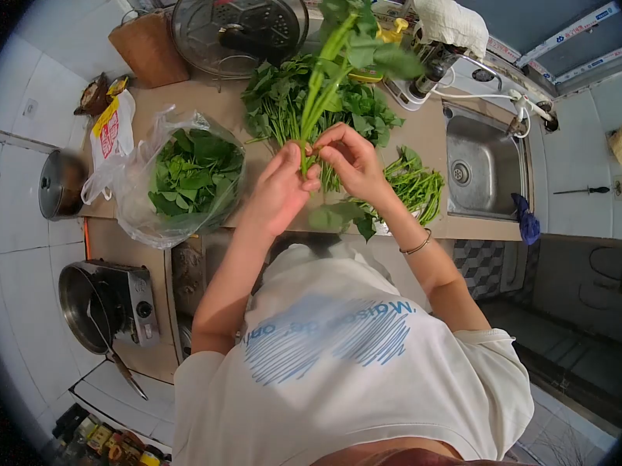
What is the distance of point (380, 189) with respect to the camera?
0.31m

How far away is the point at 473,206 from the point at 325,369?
0.89 m

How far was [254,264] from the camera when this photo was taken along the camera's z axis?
0.31 meters

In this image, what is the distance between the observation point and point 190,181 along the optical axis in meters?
0.45

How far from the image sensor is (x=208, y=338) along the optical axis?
1.024 ft

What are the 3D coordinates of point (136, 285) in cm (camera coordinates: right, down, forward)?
(-59.8, 18.5, 64.2)

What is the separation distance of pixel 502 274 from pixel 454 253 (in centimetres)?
79.5

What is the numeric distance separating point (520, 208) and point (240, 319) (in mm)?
941

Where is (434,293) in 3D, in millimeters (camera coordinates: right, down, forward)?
(209, 106, 359)

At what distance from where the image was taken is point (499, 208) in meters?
0.75

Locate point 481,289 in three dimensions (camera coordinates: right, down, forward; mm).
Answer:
(1461, 505, 1633)

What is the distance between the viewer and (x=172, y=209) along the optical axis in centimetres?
44.5

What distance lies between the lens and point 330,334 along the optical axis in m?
0.22

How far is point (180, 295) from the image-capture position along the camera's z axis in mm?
999

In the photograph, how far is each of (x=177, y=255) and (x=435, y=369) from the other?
1.14m

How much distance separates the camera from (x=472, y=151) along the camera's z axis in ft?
2.53

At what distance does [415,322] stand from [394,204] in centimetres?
17.1

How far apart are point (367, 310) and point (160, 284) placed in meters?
0.78
